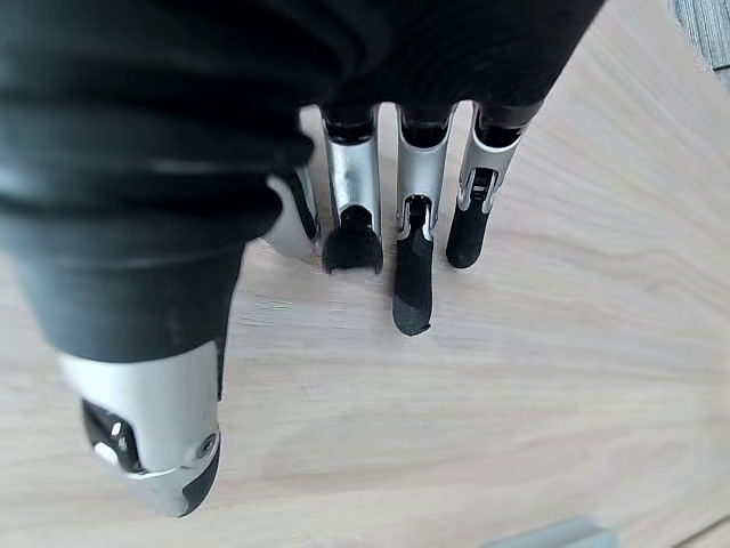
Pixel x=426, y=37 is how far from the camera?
6.4 cm

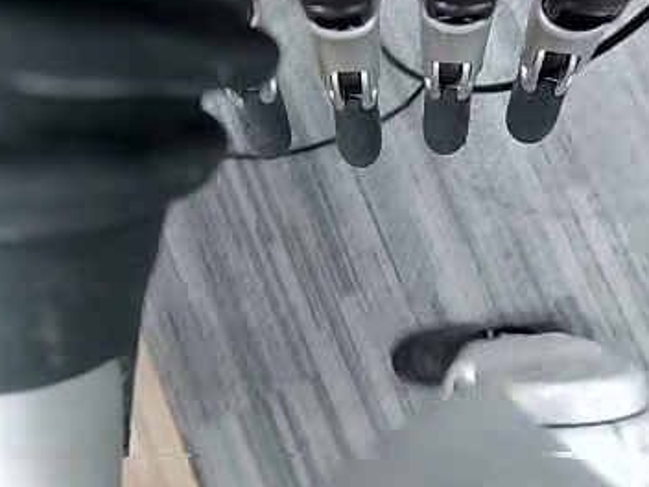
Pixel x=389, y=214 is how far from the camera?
67.3 cm

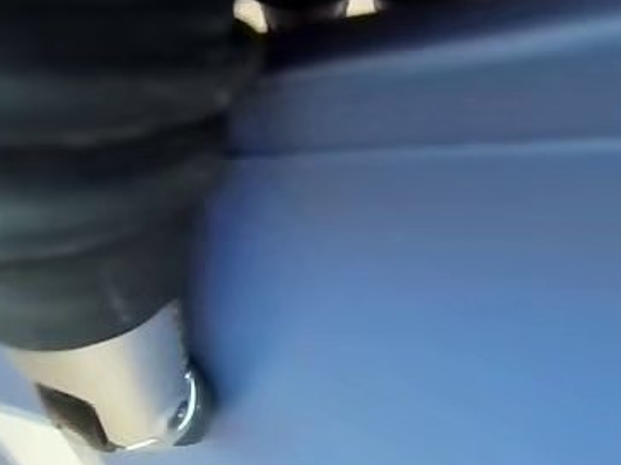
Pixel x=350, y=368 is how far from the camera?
8.5 cm

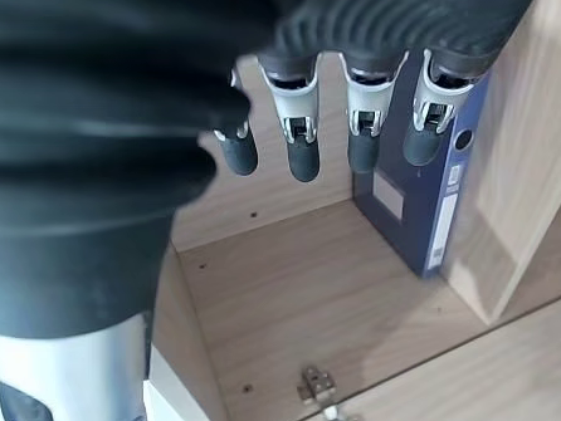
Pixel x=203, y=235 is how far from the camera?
67.2 cm

